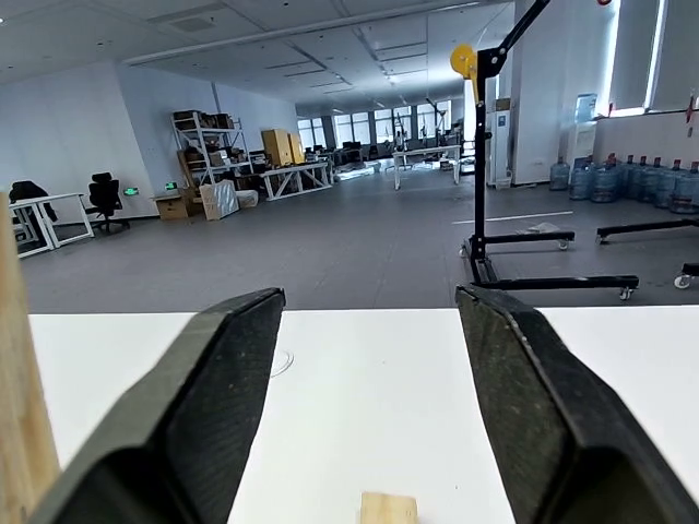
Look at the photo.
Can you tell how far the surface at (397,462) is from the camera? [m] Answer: 0.262 metres
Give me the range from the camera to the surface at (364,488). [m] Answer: 0.246 metres
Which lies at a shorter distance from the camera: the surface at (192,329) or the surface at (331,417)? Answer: The surface at (192,329)
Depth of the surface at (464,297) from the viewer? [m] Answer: 0.093 metres
